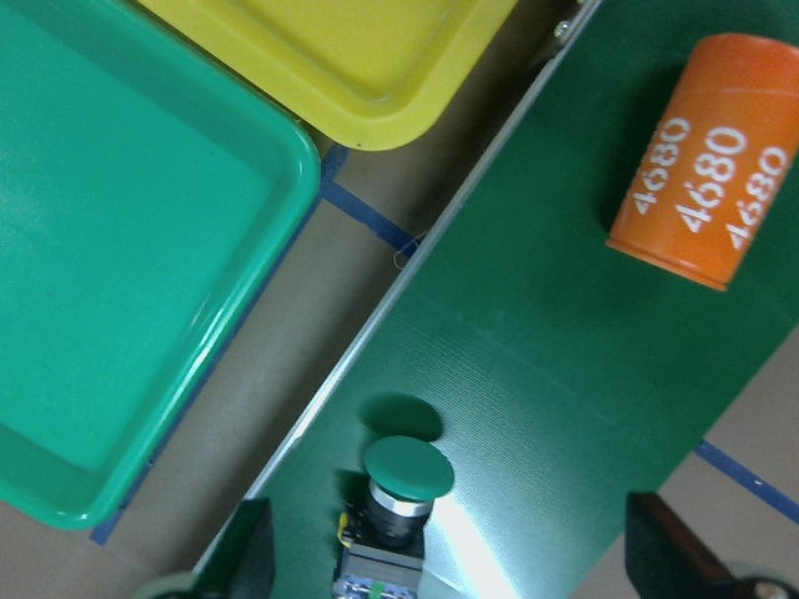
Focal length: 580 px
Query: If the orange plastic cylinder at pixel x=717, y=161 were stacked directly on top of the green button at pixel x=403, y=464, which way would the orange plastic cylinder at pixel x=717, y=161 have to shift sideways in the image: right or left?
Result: left
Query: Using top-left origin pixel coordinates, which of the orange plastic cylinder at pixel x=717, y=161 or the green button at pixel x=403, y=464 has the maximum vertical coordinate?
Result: the green button
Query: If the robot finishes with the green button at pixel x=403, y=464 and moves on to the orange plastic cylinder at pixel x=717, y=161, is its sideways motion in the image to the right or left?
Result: right
